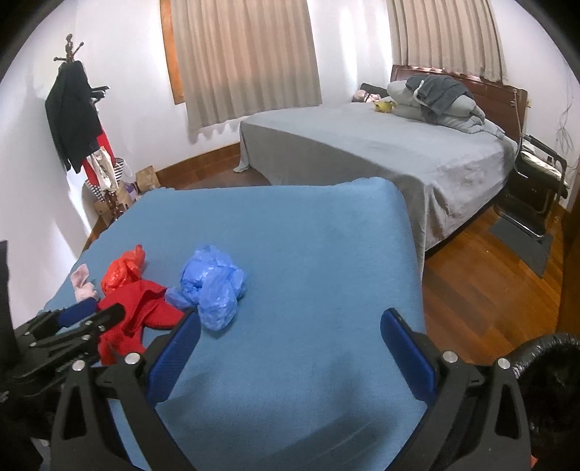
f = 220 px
The blue bag located at (211,285) appears at a camera distance of 0.183 m.
The surface at (426,254) appears at a camera distance of 0.892 m.
The grey bed located at (381,153) appears at a camera distance of 0.668 m.
The surface at (358,67) appears at a camera distance of 2.308 m.
The surface at (134,239) appears at a camera distance of 0.338 m.
The surface at (414,202) appears at a camera distance of 0.562 m.
